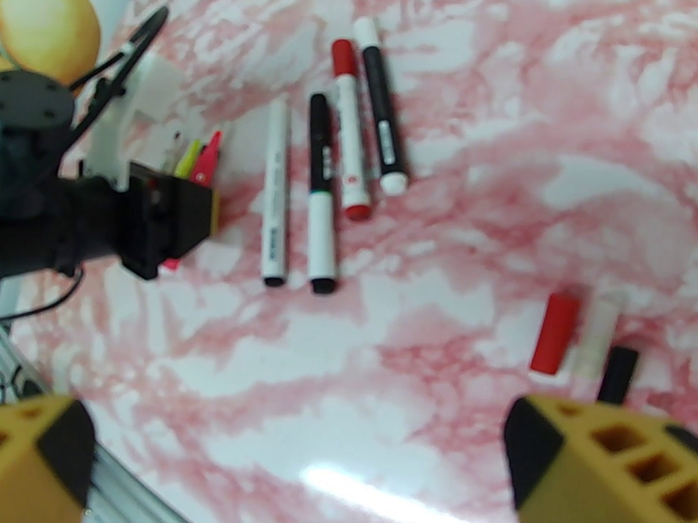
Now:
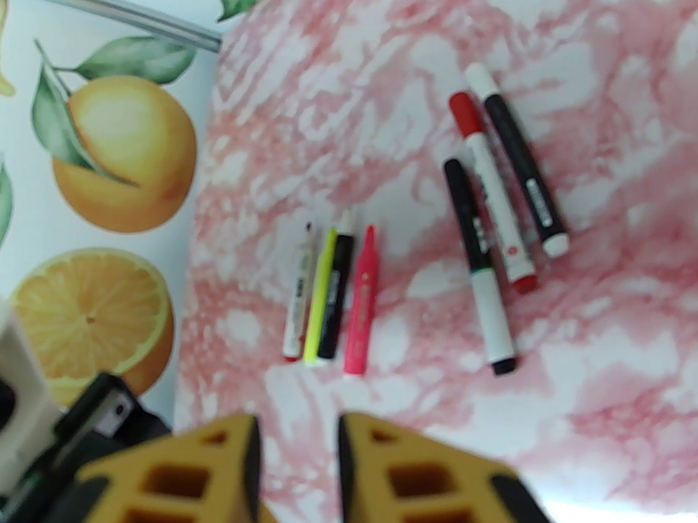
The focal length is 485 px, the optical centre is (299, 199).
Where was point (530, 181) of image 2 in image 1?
[383, 122]
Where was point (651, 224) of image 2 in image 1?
[489, 184]
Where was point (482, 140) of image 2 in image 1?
[351, 82]
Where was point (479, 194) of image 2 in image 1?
[335, 127]
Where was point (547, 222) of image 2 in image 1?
[389, 161]
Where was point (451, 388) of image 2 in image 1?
[271, 302]
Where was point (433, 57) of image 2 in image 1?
[331, 7]
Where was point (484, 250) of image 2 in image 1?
[326, 177]
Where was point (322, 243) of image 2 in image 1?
[185, 152]
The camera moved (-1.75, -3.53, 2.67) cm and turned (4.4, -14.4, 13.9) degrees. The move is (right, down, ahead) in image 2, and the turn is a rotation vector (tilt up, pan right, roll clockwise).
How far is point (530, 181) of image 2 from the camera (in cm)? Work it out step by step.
In image 1: (383, 122)
Lens distortion: too large to triangulate
Estimated depth ≈ 25.1 cm
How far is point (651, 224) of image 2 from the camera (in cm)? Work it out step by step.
In image 1: (489, 184)
Lens distortion: too large to triangulate
Estimated depth ≈ 19.3 cm
